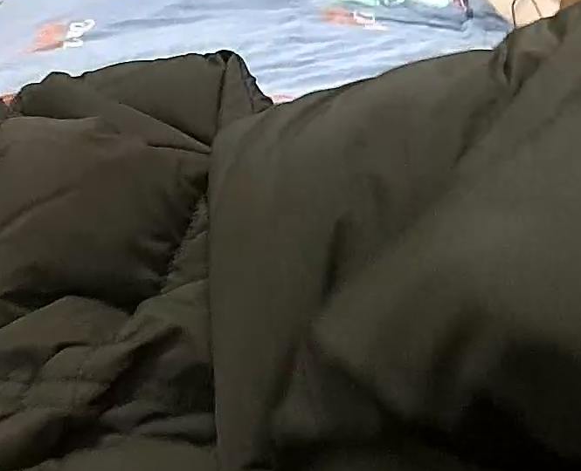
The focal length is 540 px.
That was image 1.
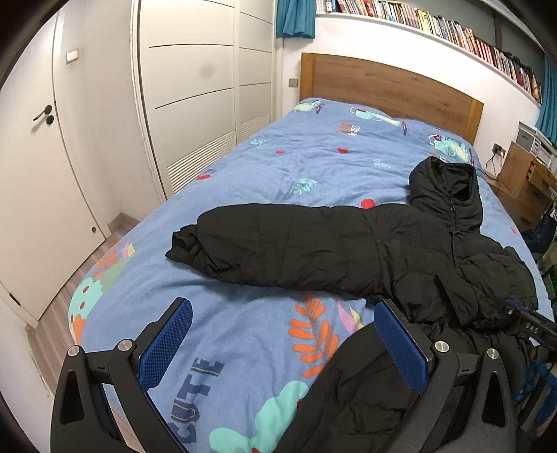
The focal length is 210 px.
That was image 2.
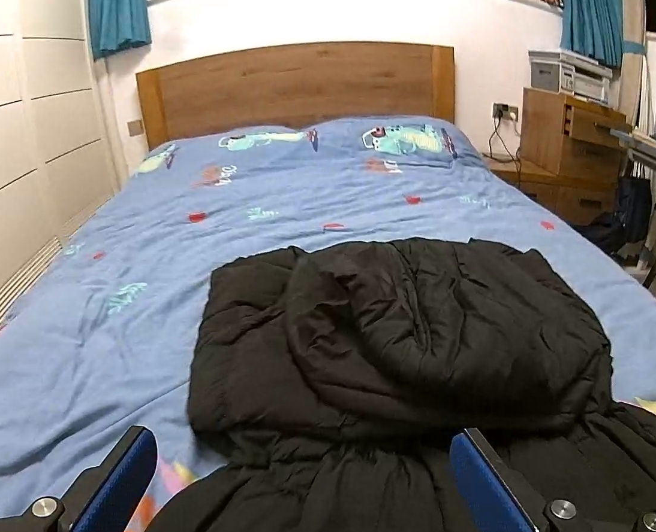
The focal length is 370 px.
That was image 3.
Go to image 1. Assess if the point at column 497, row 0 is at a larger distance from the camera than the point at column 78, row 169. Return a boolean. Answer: true
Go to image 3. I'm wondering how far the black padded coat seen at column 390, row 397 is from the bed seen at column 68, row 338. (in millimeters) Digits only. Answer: 471
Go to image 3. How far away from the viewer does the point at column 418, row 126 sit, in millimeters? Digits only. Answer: 1426
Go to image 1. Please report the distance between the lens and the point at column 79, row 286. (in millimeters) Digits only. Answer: 158
